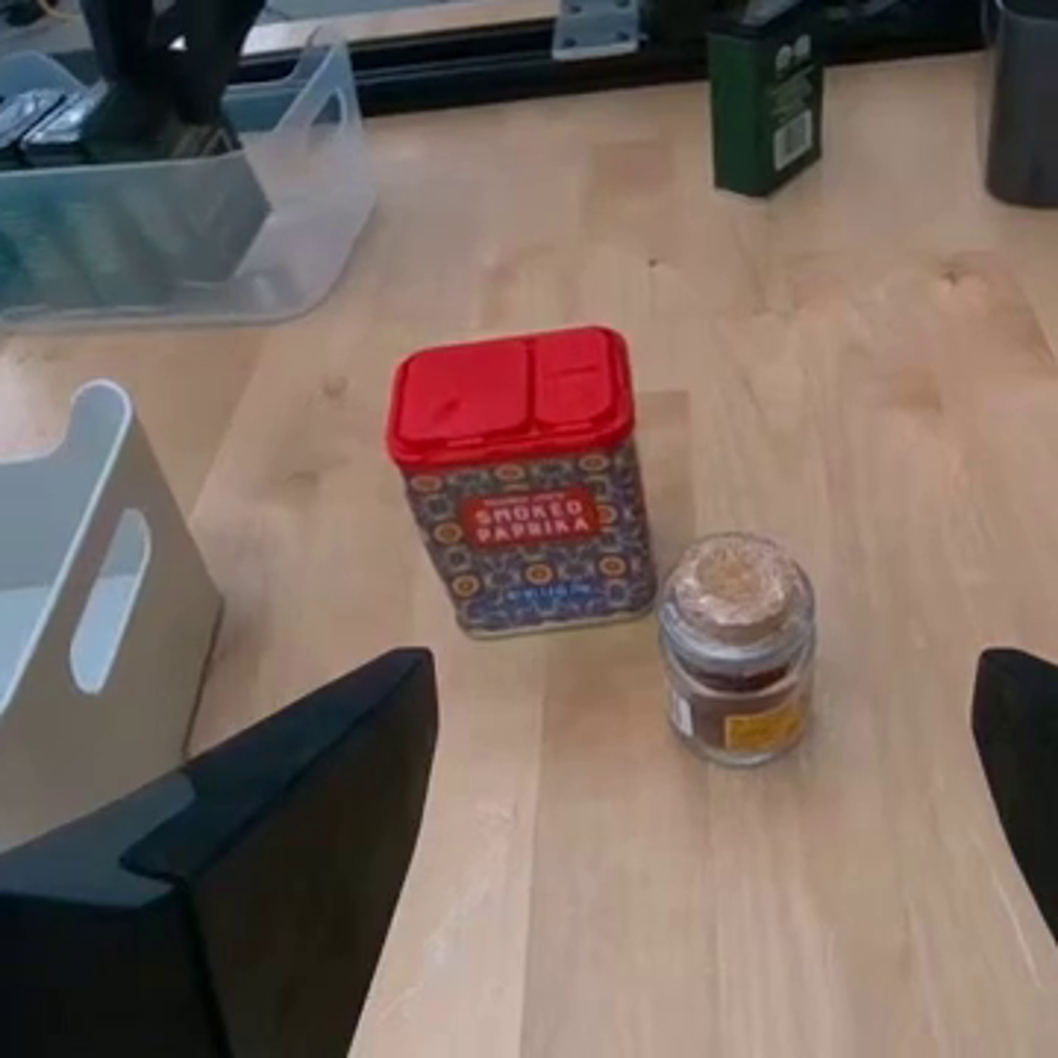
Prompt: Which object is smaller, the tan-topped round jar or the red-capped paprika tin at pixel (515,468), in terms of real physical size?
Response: The tan-topped round jar.

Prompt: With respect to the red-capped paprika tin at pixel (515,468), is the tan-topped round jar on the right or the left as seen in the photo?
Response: Right.

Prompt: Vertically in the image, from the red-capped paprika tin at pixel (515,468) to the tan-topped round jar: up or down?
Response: Down.

